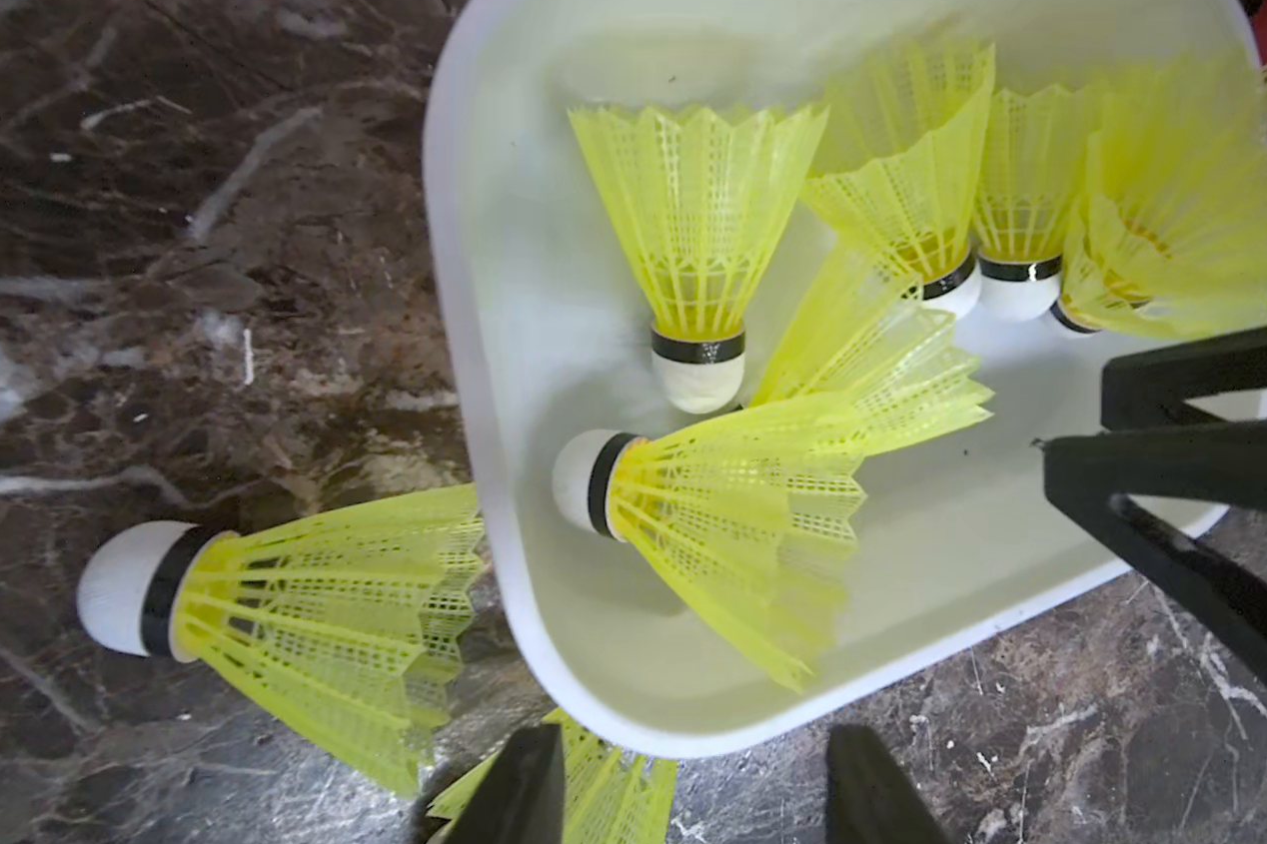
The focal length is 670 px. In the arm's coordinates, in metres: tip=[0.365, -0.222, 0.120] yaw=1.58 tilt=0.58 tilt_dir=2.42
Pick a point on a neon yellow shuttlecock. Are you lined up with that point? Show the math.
Neon yellow shuttlecock: pixel (324, 611)
Going straight down, the gripper lands at: (543, 545)
Gap right in the picture: about -0.052 m
Gap up in the picture: about 0.005 m, after correcting for the viewing angle (in raw pixels, the point is below the landing spot)
Picture right, in the arm's axes = (cos(yaw), sin(yaw)) = (cos(1.58), sin(1.58)) = (-0.009, 1.000)
Picture up, in the arm's axes = (-sin(yaw), cos(yaw)) = (-1.000, -0.009)
Move = gap right * picture right + gap up * picture up = -0.052 * (-0.009, 1.000) + 0.005 * (-1.000, -0.009) = (-0.005, -0.052) m
Target = tip + move = (0.365, -0.222) + (-0.005, -0.052) = (0.360, -0.274) m
Length of the move = sqrt((-0.005)^2 + (-0.052)^2) = 0.052 m
Lined up (within 0.02 m)? 0.052 >= 0.02, so no
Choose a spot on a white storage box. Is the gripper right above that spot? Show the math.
White storage box: pixel (650, 4)
Going straight down, the gripper lands at: (543, 545)
Gap right in the picture: about 0.014 m
Gap up in the picture: about 0.124 m
Picture right, in the arm's axes = (cos(yaw), sin(yaw)) = (cos(1.58), sin(1.58)) = (-0.009, 1.000)
Picture up, in the arm's axes = (-sin(yaw), cos(yaw)) = (-1.000, -0.009)
Move = gap right * picture right + gap up * picture up = 0.014 * (-0.009, 1.000) + 0.124 * (-1.000, -0.009) = (-0.124, 0.013) m
Target = tip + move = (0.365, -0.222) + (-0.124, 0.013) = (0.241, -0.209) m
Length of the move = sqrt((-0.124)^2 + 0.013^2) = 0.125 m
Lined up (within 0.02 m)? 0.125 >= 0.02, so no
